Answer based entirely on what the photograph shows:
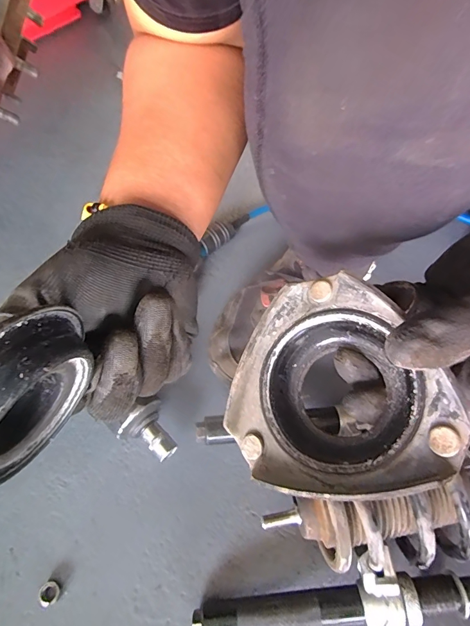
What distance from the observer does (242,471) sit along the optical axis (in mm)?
455

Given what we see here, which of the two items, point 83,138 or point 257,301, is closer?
point 257,301

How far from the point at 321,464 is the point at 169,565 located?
295 millimetres

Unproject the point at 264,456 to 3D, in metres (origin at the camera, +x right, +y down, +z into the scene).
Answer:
(0.018, 0.086, 0.229)

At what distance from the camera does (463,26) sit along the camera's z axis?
0.12m

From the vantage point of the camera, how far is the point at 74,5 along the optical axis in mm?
846

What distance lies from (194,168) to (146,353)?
0.447 ft

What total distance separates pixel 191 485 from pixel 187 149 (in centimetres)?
36.5

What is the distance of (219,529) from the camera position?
42.6cm

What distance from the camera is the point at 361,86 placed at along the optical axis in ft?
0.46

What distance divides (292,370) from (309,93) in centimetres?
16.1

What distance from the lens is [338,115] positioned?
0.15 metres

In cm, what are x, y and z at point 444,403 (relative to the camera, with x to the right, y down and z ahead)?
(10.3, 4.5, 18.9)

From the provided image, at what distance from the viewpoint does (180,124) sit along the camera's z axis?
26.6 centimetres

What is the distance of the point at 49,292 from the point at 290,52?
0.487ft

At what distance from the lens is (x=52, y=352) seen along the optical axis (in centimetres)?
14.9

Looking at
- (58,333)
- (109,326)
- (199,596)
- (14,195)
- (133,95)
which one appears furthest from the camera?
(14,195)

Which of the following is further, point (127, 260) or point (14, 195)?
point (14, 195)

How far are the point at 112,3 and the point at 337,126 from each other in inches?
38.71

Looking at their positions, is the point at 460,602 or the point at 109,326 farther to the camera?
the point at 460,602

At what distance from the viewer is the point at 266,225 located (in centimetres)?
59.1

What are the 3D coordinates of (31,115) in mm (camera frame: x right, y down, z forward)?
(-377, -367, 709)

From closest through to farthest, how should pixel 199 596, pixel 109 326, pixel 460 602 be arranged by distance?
pixel 109 326, pixel 460 602, pixel 199 596
